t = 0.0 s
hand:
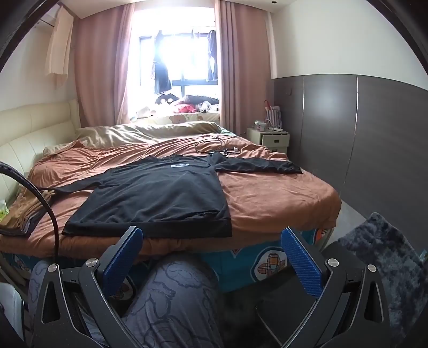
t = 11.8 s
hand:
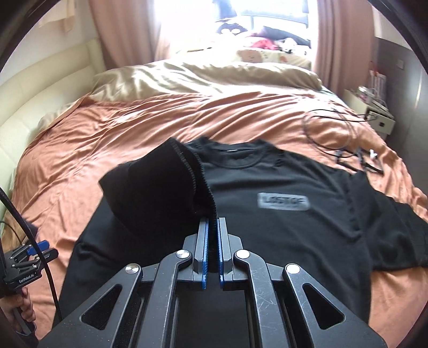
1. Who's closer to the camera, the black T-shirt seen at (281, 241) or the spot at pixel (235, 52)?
The black T-shirt seen at (281, 241), I think.
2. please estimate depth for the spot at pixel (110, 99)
The spot at pixel (110, 99) sits about 77.1 cm away.
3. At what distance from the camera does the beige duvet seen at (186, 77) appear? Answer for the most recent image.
Roughly 80.6 cm from the viewpoint.
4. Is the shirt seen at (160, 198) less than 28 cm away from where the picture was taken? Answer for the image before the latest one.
nope
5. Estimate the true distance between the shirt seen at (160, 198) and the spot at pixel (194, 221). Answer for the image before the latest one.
My estimate is 16.2 cm.
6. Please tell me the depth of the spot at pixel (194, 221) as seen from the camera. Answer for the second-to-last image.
Depth: 43.1 cm.
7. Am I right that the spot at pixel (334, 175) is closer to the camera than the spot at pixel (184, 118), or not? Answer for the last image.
yep
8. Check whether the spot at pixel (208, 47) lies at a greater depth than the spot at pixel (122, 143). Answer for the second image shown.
yep
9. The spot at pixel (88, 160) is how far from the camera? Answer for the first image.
I'd estimate 98.3 cm.
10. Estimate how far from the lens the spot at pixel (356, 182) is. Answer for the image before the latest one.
Looks like 108.8 cm.
